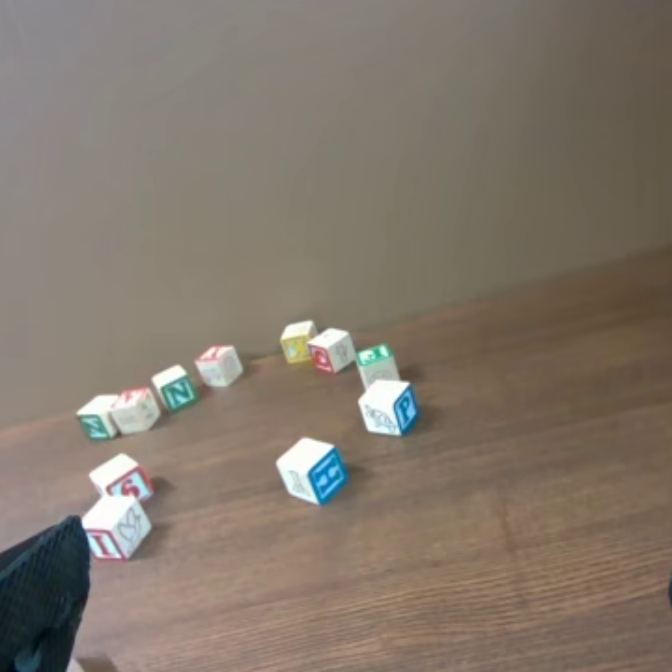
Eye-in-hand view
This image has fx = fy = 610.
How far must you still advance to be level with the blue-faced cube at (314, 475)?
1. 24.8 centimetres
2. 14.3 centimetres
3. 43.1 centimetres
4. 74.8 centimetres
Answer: 1
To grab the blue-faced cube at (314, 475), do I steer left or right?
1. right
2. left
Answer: 2
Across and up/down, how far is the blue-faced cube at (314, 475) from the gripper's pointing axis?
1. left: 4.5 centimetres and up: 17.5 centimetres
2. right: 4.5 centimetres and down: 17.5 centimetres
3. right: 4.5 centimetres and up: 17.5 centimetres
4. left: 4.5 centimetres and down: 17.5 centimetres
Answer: 4
